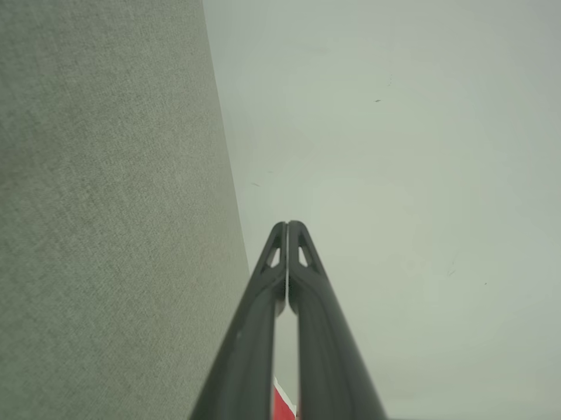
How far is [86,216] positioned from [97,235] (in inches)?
0.60

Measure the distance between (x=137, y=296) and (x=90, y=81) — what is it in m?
0.154

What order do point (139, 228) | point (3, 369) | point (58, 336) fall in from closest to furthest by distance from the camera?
point (3, 369) → point (58, 336) → point (139, 228)

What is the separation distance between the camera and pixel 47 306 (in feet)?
0.475

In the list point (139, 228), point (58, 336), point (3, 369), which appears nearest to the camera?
point (3, 369)

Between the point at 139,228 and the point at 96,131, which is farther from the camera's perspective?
the point at 139,228

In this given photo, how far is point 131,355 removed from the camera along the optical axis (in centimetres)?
21.1

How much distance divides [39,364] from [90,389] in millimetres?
47

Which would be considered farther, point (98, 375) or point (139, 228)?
point (139, 228)

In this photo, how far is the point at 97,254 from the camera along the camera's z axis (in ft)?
0.588

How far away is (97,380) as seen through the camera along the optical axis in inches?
6.99

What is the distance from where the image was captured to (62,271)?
0.509 feet

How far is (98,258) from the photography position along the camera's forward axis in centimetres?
18.0

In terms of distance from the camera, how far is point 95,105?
0.595 feet

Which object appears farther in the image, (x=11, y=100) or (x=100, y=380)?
(x=100, y=380)

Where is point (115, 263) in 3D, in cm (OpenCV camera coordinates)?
(-11.5, 3.7, 19.6)

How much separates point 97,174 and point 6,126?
0.187 ft

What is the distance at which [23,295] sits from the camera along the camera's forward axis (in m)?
0.133

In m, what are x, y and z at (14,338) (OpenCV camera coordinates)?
(-0.127, 0.061, 0.128)

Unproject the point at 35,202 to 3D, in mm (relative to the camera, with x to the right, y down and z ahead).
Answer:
(-124, -4, 141)

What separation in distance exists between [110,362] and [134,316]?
35mm

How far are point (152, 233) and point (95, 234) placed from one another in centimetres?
5.9

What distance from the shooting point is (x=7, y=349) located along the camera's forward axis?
4.91 inches
